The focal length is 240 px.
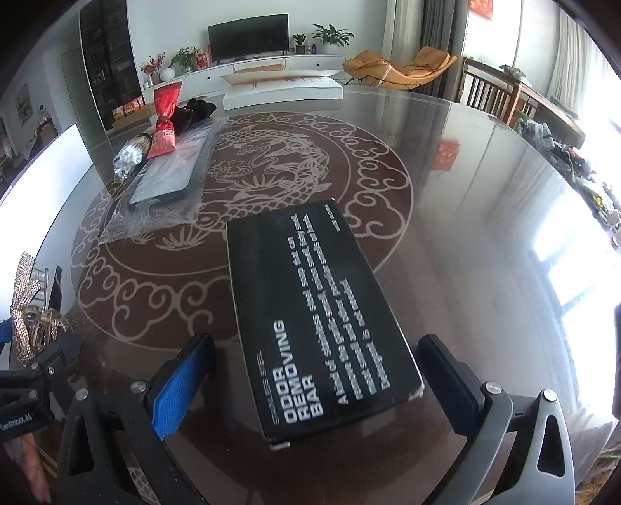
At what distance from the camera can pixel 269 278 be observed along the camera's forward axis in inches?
3.81

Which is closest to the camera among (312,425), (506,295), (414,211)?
(312,425)

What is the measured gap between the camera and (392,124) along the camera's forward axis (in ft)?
0.93

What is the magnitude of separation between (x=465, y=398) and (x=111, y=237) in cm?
27.1

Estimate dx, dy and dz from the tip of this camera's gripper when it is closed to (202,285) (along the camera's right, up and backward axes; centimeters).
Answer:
(-6.9, 2.5, -0.6)

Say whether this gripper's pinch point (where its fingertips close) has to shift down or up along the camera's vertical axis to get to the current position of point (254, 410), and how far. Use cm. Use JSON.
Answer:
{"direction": "down", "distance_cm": 3.2}

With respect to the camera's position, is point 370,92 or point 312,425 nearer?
point 312,425

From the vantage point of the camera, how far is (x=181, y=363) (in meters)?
0.08

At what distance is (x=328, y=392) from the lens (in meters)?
0.07

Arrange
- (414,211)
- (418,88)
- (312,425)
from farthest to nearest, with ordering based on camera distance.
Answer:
(418,88), (414,211), (312,425)

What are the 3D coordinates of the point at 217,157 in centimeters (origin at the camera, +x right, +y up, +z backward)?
(-10.4, 11.8, -22.5)

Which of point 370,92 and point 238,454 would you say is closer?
point 238,454

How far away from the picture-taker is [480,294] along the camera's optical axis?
131 millimetres

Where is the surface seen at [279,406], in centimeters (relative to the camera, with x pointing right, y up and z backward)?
(-1.1, -4.6, -6.9)

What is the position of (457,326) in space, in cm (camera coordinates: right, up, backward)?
(8.4, -3.6, -12.0)

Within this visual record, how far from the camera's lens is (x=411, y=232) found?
16.1 centimetres

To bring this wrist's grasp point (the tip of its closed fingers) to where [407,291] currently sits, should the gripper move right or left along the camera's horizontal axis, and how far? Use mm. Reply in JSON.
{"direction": "right", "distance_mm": 54}

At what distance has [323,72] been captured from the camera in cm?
36.4

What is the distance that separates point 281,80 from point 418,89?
234.4cm

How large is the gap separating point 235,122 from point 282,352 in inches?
13.05

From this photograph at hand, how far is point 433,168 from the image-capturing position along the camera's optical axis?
21.6 cm

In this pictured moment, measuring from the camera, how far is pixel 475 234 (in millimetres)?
163

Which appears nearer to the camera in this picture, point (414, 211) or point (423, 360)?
point (423, 360)

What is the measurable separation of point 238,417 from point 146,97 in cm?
337.7

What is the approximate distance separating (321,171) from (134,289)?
0.18 metres

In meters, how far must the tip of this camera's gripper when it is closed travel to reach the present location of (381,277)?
0.05
